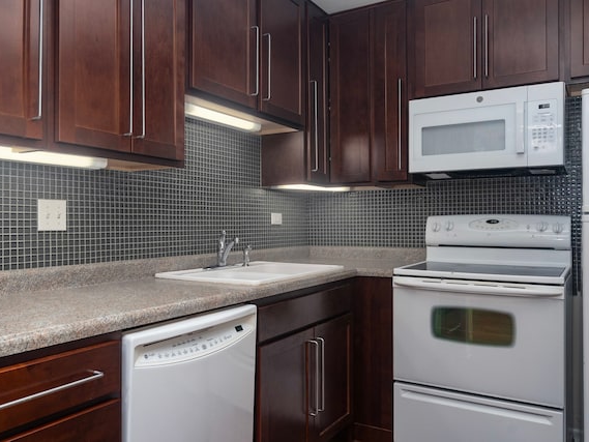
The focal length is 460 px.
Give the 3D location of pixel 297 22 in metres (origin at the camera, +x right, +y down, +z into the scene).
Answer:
(0.02, -1.07, 2.50)

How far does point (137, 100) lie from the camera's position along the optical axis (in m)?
1.52

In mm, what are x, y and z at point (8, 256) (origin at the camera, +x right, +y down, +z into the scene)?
(-917, 113, 1480)

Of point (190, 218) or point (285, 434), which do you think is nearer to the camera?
point (285, 434)

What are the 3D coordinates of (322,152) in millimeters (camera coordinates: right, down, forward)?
(164, -402, 2726)

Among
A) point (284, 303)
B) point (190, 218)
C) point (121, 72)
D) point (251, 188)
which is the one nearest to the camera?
point (121, 72)

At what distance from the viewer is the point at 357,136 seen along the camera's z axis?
272 cm

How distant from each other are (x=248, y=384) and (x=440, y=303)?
101 cm

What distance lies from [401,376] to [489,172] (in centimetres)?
115

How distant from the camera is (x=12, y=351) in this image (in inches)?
37.0

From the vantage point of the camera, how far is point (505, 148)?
225 cm

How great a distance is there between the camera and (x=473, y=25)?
7.82ft

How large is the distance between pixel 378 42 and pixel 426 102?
0.49 metres

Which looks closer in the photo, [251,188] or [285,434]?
[285,434]

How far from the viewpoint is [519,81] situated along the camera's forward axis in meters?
2.28

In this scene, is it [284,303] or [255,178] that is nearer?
[284,303]

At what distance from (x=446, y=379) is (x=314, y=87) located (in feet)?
5.53

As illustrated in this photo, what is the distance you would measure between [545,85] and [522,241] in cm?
77

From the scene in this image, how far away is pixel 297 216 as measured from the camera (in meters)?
3.11

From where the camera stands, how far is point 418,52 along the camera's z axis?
253 cm

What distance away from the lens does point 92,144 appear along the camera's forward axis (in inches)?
54.4

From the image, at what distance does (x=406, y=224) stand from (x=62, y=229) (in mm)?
1949

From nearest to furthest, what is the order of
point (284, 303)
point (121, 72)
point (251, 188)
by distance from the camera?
point (121, 72) → point (284, 303) → point (251, 188)
